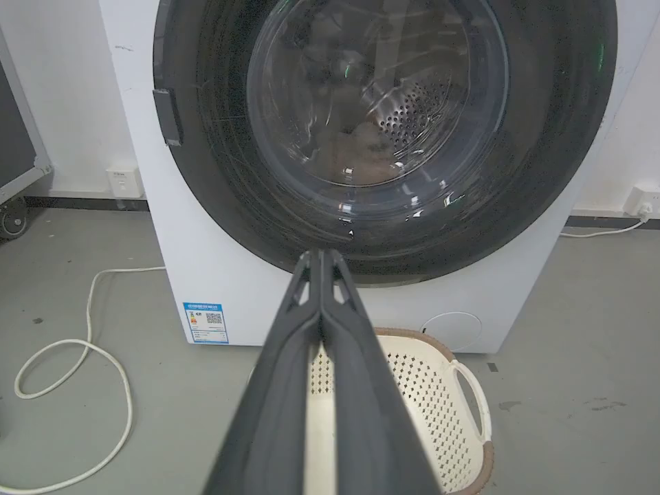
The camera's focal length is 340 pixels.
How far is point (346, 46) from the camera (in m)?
0.390
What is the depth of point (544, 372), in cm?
66.2
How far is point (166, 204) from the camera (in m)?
0.475
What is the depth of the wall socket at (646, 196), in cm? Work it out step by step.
Physical size ≈ 10.5 cm
Edges: (637, 216), (652, 186)
Size in the image = √((652 - 637)² + (216 - 186)²) = 34 px
Distance = focal length · physical size / size in the image = 340 · 10.5 / 34 = 105.0 cm
